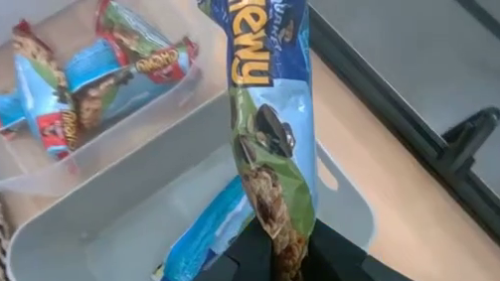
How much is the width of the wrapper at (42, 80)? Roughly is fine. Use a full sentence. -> The breadth of the wrapper at (42, 80) is about 4 cm.
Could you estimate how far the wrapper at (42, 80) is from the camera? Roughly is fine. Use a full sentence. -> The z-distance from the camera to the wrapper at (42, 80) is 26 cm.
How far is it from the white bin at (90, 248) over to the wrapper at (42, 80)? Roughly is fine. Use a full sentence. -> The distance from the white bin at (90, 248) to the wrapper at (42, 80) is 14 cm.
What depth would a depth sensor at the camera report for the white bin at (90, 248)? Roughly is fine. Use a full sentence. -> The depth of the white bin at (90, 248) is 26 cm.
